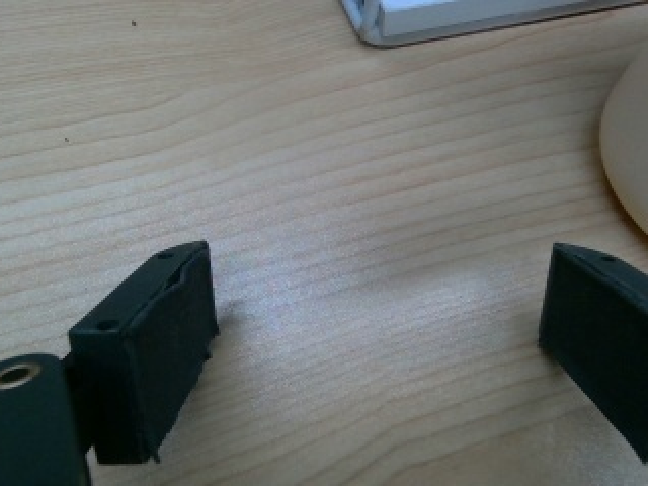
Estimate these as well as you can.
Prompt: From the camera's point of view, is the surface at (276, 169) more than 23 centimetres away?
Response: No.

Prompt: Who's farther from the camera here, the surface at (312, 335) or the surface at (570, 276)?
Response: The surface at (312, 335).

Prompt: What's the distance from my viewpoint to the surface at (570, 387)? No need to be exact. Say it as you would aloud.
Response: Ten centimetres.

